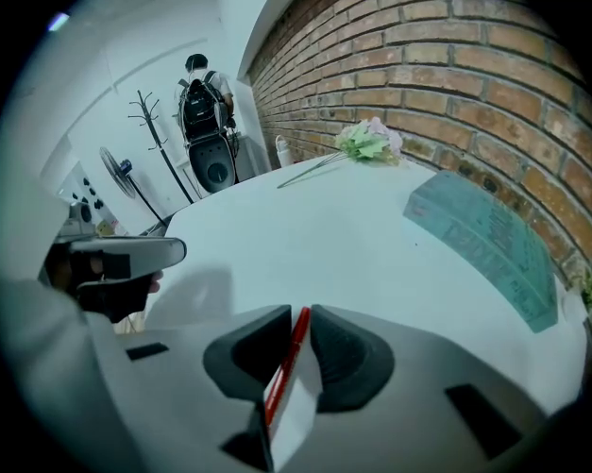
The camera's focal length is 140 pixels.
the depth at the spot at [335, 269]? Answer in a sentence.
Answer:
The spot at [335, 269] appears at a camera distance of 134 mm.
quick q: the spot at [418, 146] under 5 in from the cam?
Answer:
No.
